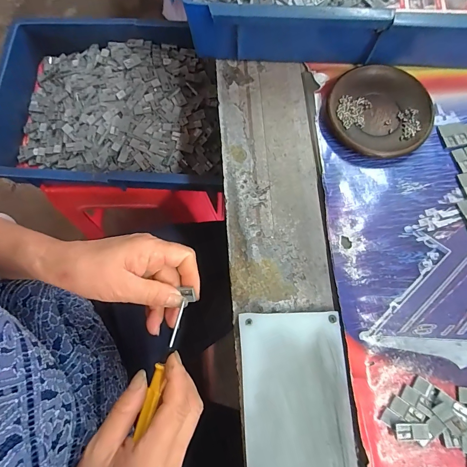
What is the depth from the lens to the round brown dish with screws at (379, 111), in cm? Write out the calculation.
Edges: (325, 112), (434, 112)
Actual size across the line of sight ~ 12.1 cm
Size in pixels = 434 - 325 = 109 px
Focal length ~ 310 px
Depth = focal length * actual size / size in pixels = 310 * 12.1 / 109 = 34.4 cm
